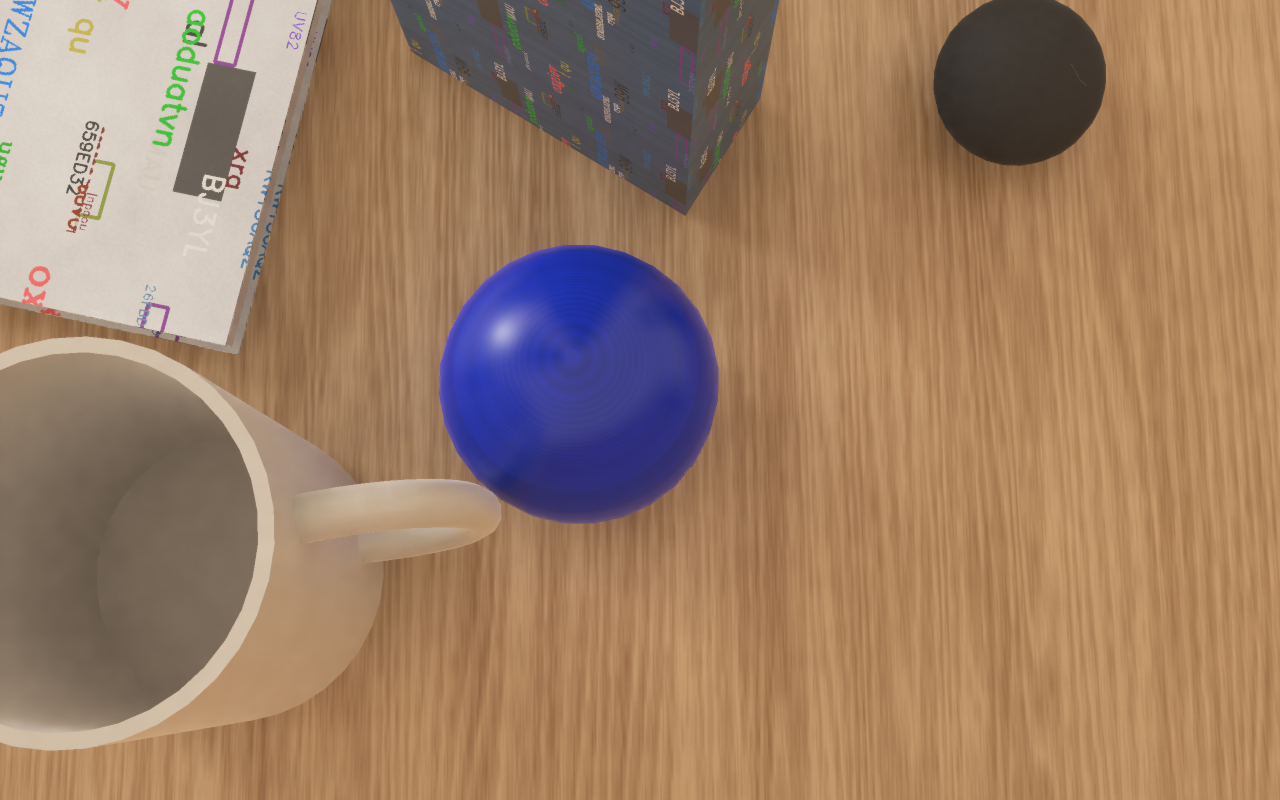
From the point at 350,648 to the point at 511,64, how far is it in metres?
0.149

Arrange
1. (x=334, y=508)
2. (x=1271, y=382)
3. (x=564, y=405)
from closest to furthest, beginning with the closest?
(x=334, y=508)
(x=564, y=405)
(x=1271, y=382)

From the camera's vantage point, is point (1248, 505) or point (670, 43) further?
point (1248, 505)

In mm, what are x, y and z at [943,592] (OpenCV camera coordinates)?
(78, 49, 387)

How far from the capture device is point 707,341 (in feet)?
1.157

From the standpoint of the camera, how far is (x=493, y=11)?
34.1cm

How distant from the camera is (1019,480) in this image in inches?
15.42

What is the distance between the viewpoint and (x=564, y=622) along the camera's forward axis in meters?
0.387

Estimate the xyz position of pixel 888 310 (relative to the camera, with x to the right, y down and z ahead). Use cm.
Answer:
(6.6, -2.4, 39.9)

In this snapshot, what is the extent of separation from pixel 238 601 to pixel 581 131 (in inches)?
5.83

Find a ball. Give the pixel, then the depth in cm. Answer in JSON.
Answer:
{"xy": [1019, 80], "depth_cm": 36.7}

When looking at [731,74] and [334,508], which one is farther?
[731,74]

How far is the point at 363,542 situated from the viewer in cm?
35.8

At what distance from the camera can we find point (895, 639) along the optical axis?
1.264 feet

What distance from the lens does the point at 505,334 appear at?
335 millimetres

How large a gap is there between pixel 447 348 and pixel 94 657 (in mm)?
114

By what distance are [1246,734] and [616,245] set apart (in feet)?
0.667

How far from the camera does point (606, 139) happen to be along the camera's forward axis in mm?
381
